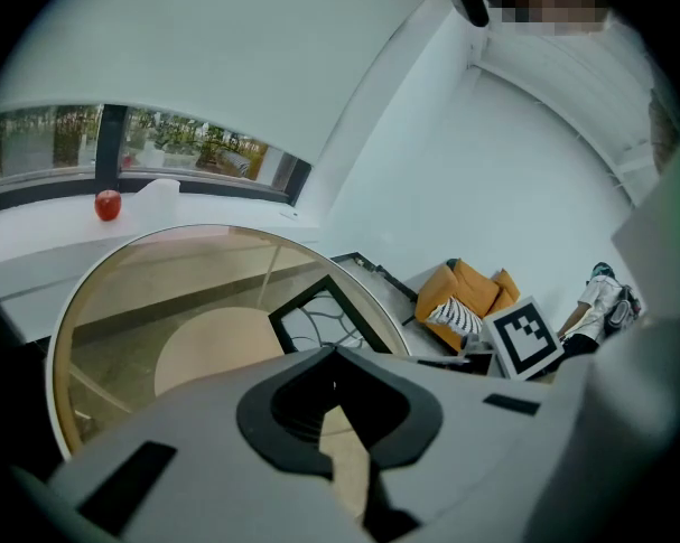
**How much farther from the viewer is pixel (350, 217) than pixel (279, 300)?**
About 60.9 cm

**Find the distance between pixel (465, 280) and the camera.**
About 133.8 cm

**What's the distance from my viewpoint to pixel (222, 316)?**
About 45.0 cm

